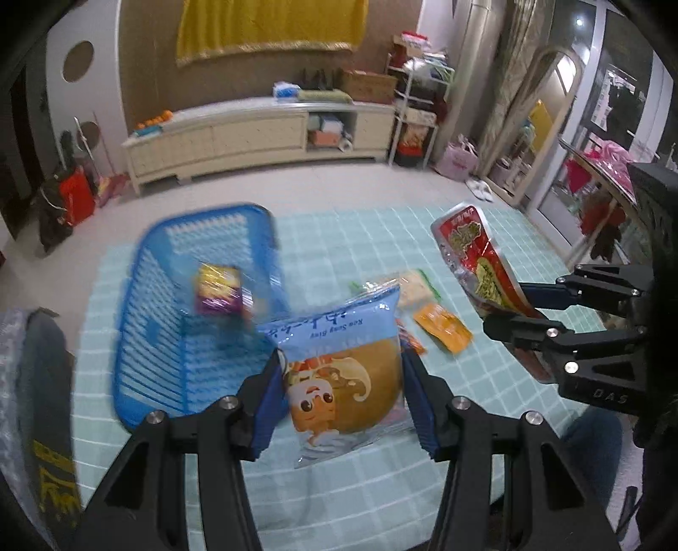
As for the spot at (348, 495) and the spot at (198, 323), the farther away is the spot at (198, 323).
The distance from the camera to the spot at (265, 111) comes out to 115.7 cm.
Of the spot at (416, 293) and the spot at (153, 193), the camera is closer to the spot at (416, 293).
The spot at (548, 171) sits 132.6 cm from the camera.
